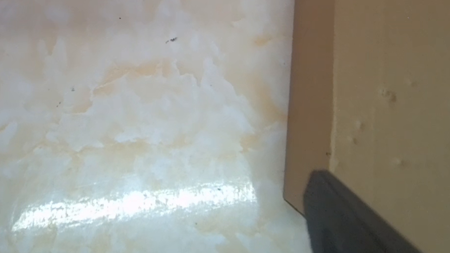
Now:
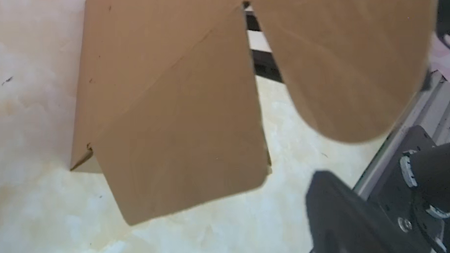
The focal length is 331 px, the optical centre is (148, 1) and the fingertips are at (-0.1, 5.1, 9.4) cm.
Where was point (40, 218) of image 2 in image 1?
[162, 180]
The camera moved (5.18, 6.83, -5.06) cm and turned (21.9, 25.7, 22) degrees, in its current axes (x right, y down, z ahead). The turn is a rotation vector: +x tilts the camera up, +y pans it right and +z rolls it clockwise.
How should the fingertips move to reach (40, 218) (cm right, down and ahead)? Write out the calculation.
Same point in image 1: (162, 180)
Lens distortion: small
With the camera's turn undone = (162, 180) rotated by (-21.9, -25.7, -22) degrees = (115, 416)
Shift in y = 416 - 218 = 198 px
Pixels from centre = 416 - 1 = 415 px
Depth = (focal length × move down - pixels from centre × move ahead) / shift = (331 × 6.83 - 415 × (-5.06)) / 198 = (2260.73 - (-2099.9)) / 198 = 4360.63 / 198 = 22.0 cm
Right of the camera ≈ -7.2 cm
Down from the camera ≈ 13.5 cm
Offset = (right, down, depth) - fingertips = (-7.2, 13.5, 22.0) - (-0.1, 5.1, 9.4) = (-7.1, 8.4, 12.6) cm
Between the fingers? no
